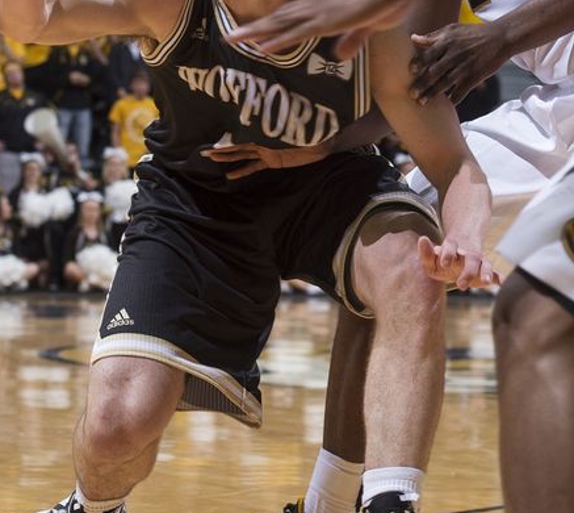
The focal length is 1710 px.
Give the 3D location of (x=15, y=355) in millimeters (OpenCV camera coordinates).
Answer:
(-1459, 534, 9181)

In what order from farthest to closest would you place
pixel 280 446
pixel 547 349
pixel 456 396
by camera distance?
1. pixel 456 396
2. pixel 280 446
3. pixel 547 349

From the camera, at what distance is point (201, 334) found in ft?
14.0

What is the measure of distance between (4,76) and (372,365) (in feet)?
36.8

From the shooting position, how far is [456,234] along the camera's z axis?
3.84 m

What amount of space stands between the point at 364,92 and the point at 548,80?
47 centimetres

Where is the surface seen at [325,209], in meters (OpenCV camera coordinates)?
(0.10, -0.12, 4.43)

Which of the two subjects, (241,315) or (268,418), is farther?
(268,418)

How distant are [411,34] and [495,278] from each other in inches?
32.3

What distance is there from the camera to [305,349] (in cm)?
1023

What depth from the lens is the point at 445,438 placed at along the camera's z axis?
265 inches

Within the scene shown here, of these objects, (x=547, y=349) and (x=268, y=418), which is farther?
(x=268, y=418)

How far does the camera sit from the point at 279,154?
4.33 metres

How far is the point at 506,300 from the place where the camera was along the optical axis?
2608mm

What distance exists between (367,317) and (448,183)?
0.49 metres

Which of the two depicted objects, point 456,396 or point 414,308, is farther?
point 456,396

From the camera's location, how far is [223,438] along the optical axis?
6630mm

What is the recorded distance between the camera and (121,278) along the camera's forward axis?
4.36 meters

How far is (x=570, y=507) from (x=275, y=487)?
3.08 m

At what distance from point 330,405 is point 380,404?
0.43m

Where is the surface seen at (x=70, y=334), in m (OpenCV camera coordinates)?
(-1.33, 0.48, 10.53)

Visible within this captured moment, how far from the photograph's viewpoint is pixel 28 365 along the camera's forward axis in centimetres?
875

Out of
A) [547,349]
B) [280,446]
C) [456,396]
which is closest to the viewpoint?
[547,349]
